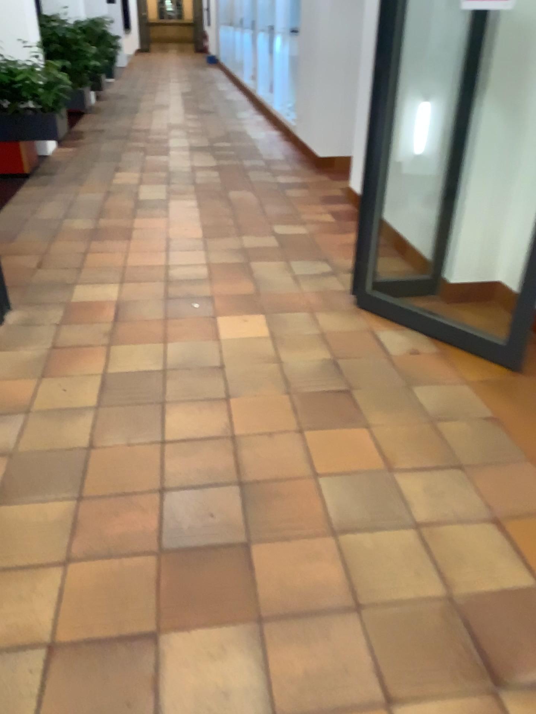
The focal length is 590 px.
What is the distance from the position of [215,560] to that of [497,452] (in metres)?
1.08

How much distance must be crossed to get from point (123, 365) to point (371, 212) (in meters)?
1.39

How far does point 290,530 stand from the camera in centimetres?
175

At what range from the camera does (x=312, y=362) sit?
2596 millimetres

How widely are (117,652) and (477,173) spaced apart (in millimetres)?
2552

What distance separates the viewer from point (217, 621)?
58.3 inches

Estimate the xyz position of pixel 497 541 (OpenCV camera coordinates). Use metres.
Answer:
(0.67, 0.56, 1.71)

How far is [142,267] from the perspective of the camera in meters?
3.57

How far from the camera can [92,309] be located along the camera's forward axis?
3059mm

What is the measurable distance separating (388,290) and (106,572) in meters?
2.08

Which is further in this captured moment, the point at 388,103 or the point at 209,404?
the point at 388,103

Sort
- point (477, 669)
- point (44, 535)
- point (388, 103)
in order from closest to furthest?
point (477, 669) < point (44, 535) < point (388, 103)

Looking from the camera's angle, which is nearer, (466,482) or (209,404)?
(466,482)

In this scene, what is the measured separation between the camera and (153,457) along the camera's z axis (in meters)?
2.04

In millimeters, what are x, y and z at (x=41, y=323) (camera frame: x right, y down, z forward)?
(-1115, -127, 2912)

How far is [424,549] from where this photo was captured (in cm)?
169

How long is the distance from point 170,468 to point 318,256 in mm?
2153

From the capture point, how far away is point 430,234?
11.5ft

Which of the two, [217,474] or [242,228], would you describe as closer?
[217,474]

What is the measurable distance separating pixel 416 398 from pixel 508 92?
148 cm

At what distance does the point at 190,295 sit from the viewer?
3.21 m

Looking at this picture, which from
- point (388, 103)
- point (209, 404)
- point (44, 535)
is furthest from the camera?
point (388, 103)

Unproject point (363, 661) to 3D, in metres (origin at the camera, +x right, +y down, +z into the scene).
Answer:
(0.23, 0.74, 1.39)
